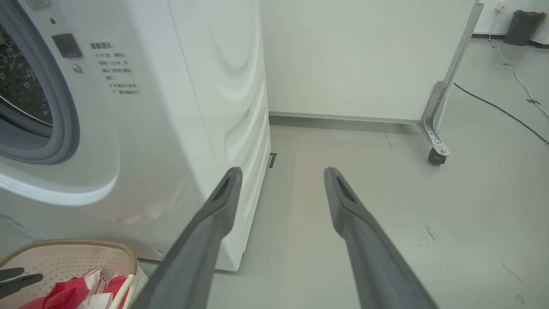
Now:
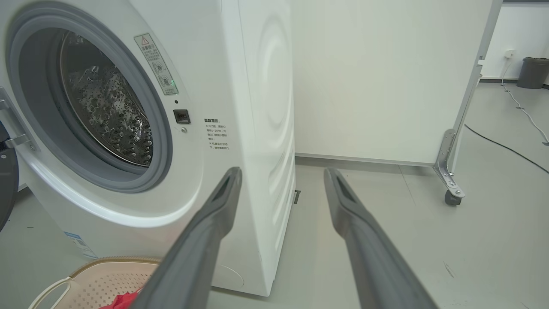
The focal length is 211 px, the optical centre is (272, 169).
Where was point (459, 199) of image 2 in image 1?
[443, 158]
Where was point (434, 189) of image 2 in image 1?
[418, 148]
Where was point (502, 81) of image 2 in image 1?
[489, 37]
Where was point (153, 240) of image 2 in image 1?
[89, 220]
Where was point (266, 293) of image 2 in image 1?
[234, 268]
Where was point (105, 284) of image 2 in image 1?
[47, 270]
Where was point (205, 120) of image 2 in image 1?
[92, 46]
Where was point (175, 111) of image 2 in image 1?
[55, 38]
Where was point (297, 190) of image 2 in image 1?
[272, 153]
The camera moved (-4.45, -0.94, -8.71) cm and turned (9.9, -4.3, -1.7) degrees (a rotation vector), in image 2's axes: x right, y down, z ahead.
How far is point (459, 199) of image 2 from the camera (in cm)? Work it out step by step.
Match in image 1: (443, 158)
Lens distortion: too large to triangulate
Estimated depth ≈ 72.8 cm
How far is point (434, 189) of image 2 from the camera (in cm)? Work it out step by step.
Match in image 1: (418, 148)
Lens distortion: small
With the camera's turn undone = (418, 148) rotated by (-9.9, 4.3, 1.7) degrees = (443, 189)
Parallax in x = 443 − 434 = 9 px, too small to triangulate
Estimated depth ≈ 84.4 cm
